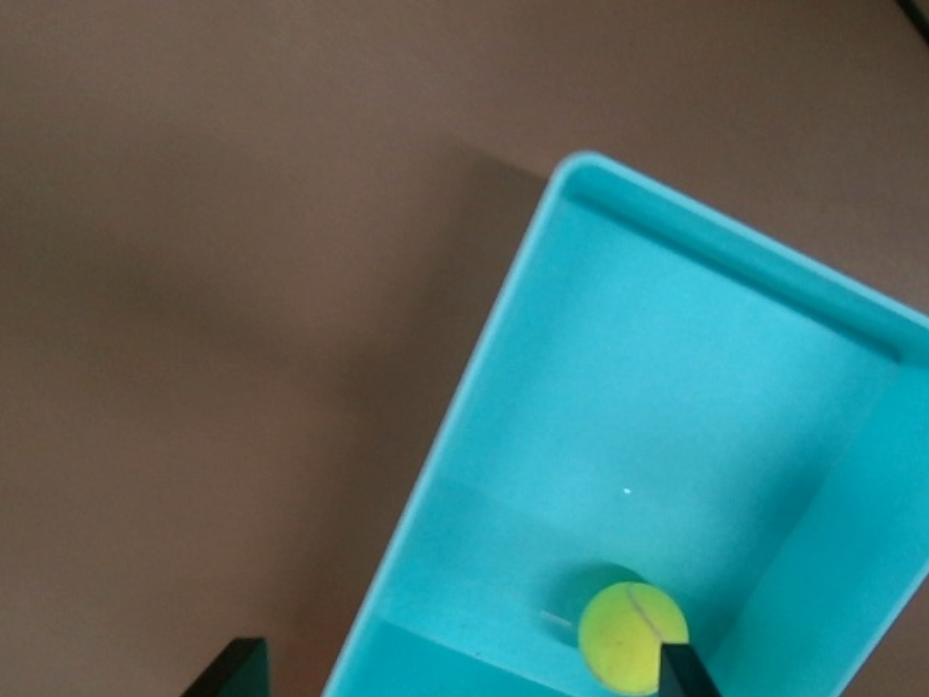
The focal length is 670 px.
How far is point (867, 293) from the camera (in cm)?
25.5
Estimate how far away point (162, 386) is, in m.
0.370
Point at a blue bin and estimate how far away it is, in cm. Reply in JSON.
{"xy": [690, 412], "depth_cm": 36.9}
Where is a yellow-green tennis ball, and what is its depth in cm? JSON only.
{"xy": [625, 623], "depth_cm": 36.1}
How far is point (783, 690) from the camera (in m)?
0.335
